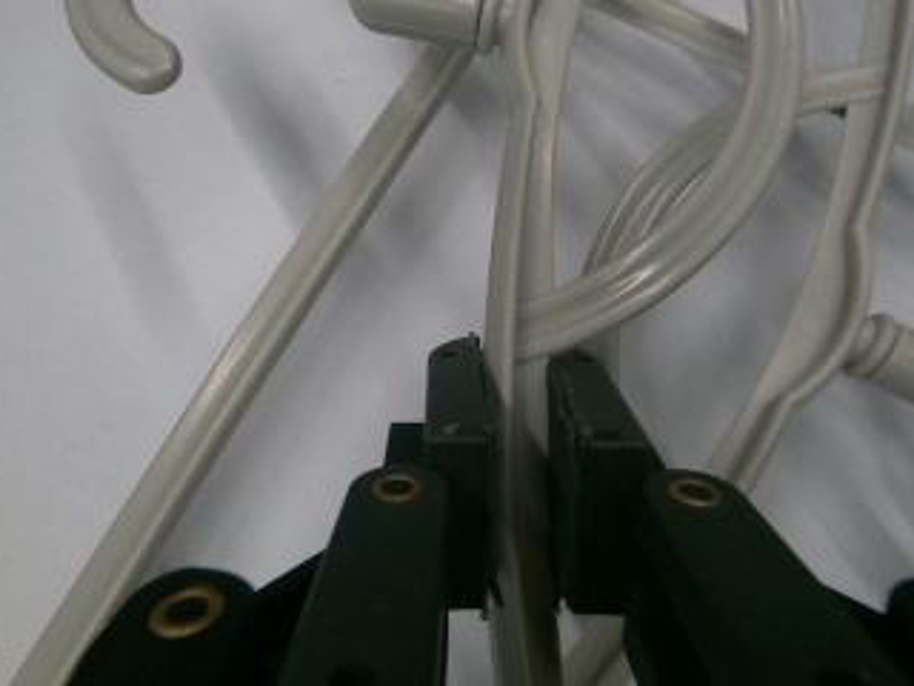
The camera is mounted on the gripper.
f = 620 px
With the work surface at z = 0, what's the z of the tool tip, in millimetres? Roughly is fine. 28
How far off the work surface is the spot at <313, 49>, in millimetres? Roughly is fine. 0
